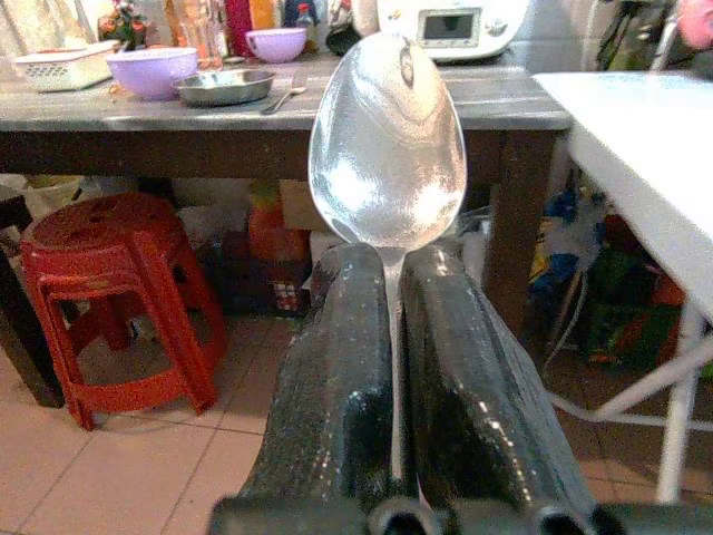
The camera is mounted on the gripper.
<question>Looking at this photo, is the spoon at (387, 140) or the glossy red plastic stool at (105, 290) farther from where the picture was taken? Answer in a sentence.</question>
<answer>Given the spoon at (387, 140) and the glossy red plastic stool at (105, 290), the farther one from the lens is the glossy red plastic stool.</answer>
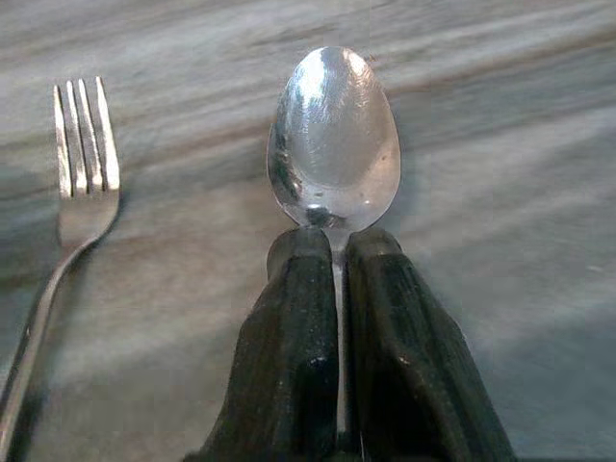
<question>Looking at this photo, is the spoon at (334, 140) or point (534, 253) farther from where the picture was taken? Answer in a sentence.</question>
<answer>Given the spoon at (334, 140) and point (534, 253), the farther one from the lens is the spoon at (334, 140).</answer>
